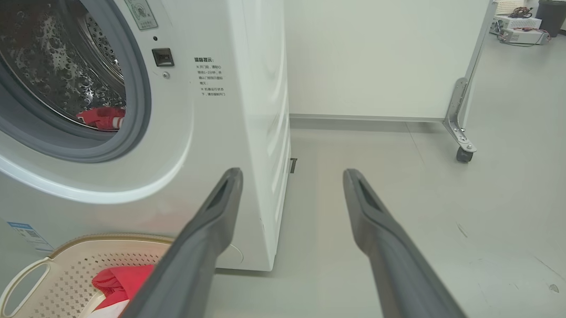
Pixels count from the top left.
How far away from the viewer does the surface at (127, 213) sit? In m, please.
About 0.436 m.
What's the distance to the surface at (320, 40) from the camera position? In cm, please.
76.6 cm from the camera.
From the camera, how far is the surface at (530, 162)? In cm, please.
Maybe 78.0 cm.
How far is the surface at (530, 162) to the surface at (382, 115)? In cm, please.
~46.7 cm
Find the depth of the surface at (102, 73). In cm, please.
I'd estimate 55.8 cm.
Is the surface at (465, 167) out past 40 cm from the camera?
Yes
